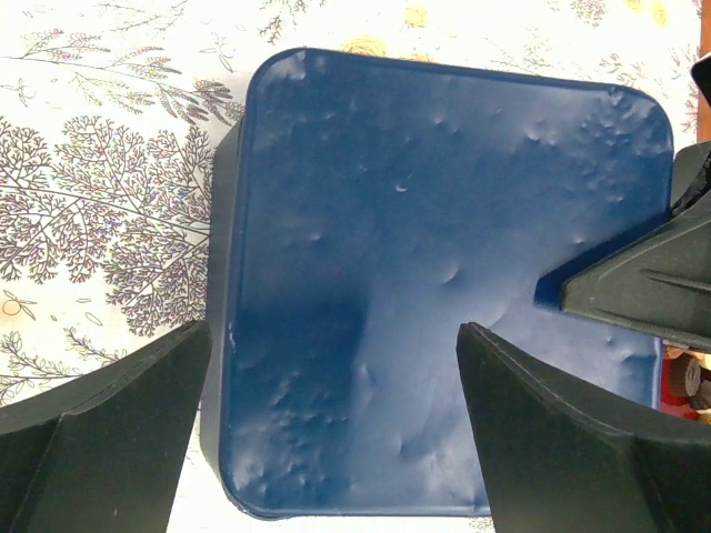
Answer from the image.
Estimate how far from the lens point [358, 370] is. Report lengths in centimetres. A rough figure will do.
=> 18 centimeters
From where this photo was taken, how far away is point [548, 86]? Report lengths in centimetres. A rough figure will do.
=> 20 centimeters
Which of point [434, 49] or point [482, 281] is the shorter distance from the camera?
=> point [482, 281]
Would you say point [567, 478] is behind point [226, 333], depth-wise, from the camera's view?
=> no
Quick sanity check: point [229, 96] more than 20 centimeters out from the camera?
=> yes
Estimate the distance that separates point [226, 333] and point [434, 49]. Report lengths in centimetres. A rough figure will do.
=> 24 centimeters
